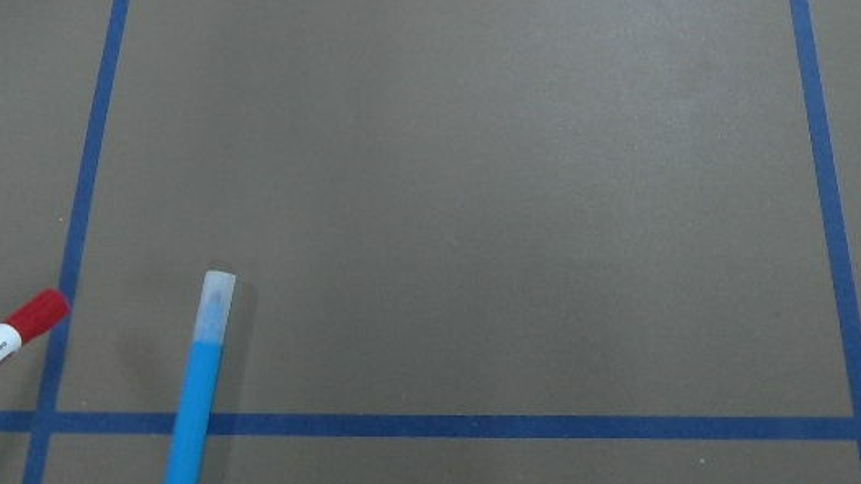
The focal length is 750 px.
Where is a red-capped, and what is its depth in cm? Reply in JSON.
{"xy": [48, 306], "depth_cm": 36.1}
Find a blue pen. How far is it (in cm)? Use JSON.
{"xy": [214, 304], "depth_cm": 37.8}
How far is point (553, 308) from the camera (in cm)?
37.6
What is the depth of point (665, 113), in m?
0.41
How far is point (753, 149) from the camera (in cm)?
39.8
